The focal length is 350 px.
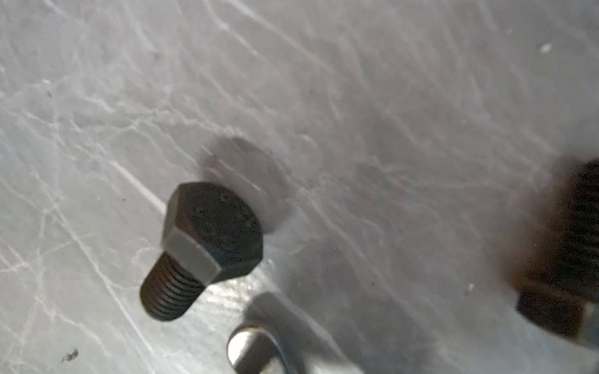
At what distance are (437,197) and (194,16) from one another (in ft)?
0.225

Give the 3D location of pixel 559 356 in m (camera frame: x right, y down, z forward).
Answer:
(0.067, 0.041, 0.088)

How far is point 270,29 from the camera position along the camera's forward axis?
0.082 metres

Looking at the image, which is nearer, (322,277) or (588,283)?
(588,283)

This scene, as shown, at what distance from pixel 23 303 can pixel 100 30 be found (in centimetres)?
8.3

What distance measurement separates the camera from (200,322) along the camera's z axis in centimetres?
10.1

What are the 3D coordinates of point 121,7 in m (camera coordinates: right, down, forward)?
(-0.041, -0.039, 0.085)

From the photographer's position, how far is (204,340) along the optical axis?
0.334 feet

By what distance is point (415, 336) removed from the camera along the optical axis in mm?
92

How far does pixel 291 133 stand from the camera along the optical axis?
0.086 m

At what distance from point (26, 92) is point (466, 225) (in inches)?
4.55

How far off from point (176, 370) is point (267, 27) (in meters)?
0.095

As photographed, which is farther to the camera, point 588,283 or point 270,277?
point 270,277

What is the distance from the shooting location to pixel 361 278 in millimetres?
91

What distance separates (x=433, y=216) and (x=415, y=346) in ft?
0.114

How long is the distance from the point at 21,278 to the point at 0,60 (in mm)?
59

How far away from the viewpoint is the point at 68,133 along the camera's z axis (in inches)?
3.71

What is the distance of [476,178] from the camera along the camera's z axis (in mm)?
82

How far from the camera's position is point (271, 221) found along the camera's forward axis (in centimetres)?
9.1

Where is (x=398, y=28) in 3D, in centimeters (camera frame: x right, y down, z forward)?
(2.1, -3.1, 7.8)
